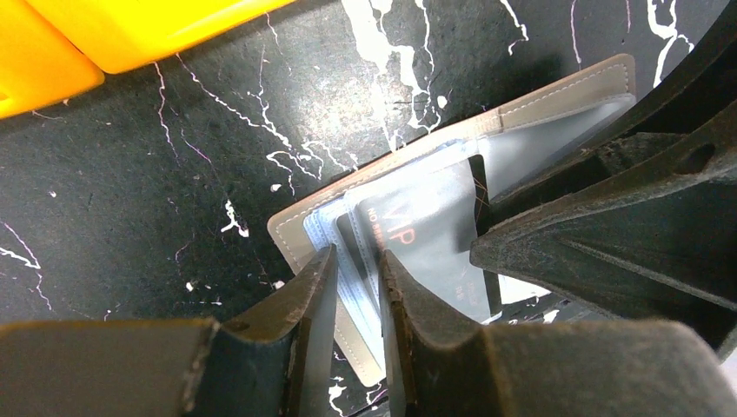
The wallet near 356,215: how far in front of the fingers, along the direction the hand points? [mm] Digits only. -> 11
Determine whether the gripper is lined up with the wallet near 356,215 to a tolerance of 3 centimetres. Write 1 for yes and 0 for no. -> 1
